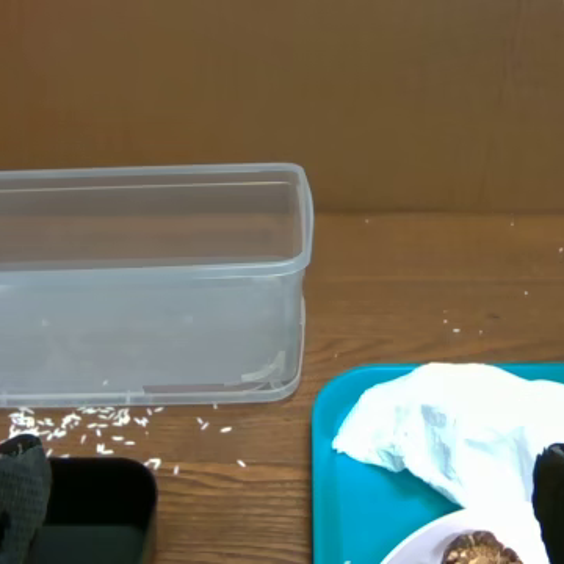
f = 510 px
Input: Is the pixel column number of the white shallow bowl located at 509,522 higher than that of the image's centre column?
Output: Yes.
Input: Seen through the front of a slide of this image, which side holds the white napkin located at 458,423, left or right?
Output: Right.
